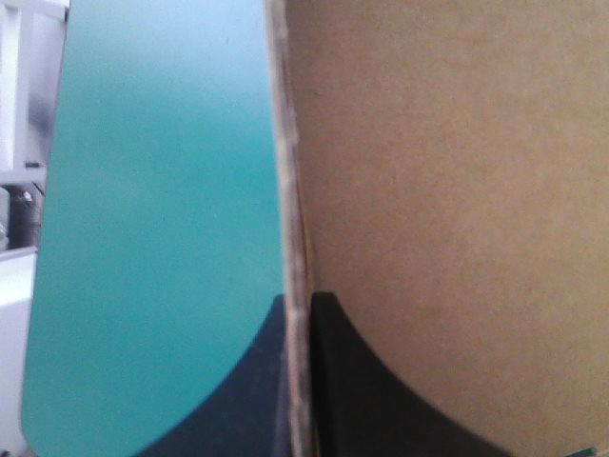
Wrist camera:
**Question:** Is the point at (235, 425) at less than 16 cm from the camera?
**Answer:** yes

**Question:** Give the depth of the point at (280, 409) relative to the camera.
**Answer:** ~7.0 cm

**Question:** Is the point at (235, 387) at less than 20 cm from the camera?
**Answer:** yes

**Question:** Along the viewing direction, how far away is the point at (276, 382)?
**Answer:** ~7.8 cm

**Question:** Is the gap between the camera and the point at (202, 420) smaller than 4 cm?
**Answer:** no

